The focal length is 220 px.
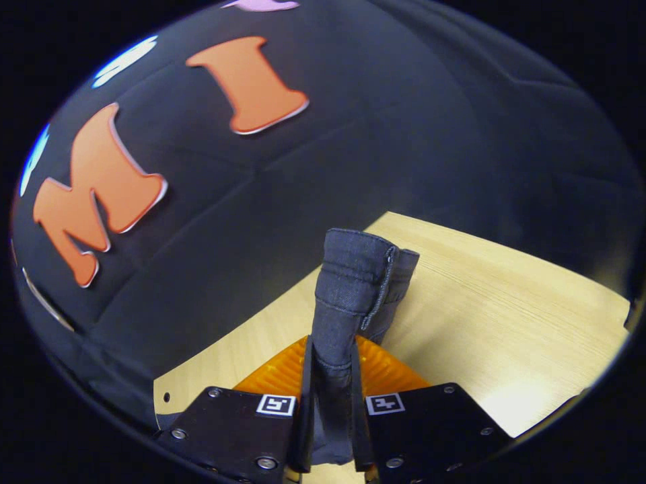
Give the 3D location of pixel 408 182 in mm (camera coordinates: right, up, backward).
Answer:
(184, 148, -429)

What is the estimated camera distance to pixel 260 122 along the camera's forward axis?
28.0 cm

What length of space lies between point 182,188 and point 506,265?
50.1cm

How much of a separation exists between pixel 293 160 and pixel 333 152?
77 mm

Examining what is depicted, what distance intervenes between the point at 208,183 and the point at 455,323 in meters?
0.410

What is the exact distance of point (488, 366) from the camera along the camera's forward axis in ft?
0.441

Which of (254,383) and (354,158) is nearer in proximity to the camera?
(254,383)

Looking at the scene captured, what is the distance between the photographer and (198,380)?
0.311 meters

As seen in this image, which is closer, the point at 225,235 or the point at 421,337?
the point at 421,337

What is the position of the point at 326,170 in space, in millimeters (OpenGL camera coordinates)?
(6, 145, -366)

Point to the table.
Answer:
(501,336)

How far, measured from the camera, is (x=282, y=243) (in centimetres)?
38.3

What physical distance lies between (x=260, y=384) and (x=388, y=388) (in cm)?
6.1

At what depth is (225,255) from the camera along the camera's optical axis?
34.5 centimetres

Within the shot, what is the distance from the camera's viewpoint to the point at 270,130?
29.5 centimetres

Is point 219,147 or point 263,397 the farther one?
point 219,147

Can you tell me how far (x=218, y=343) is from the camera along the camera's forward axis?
39.8 centimetres

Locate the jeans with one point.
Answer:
[353, 290]

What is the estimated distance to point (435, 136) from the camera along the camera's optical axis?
387 mm
